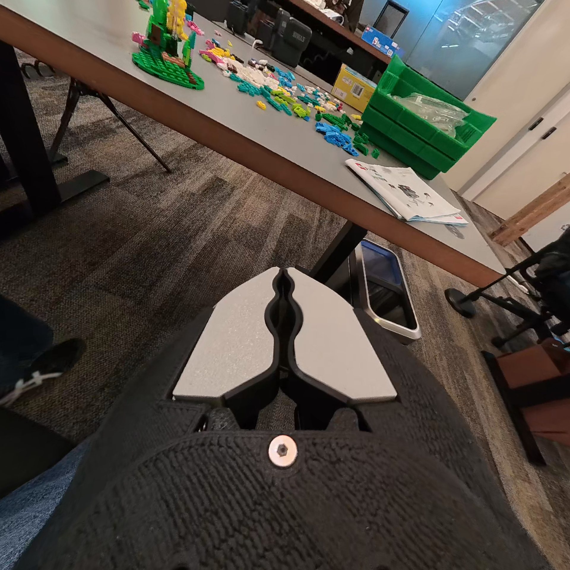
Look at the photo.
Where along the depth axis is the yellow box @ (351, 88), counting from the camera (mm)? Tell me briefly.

It's 661 mm away.

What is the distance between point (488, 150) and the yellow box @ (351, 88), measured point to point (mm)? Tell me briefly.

My estimate is 4282 mm.

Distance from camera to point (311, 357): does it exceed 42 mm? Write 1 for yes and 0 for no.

1

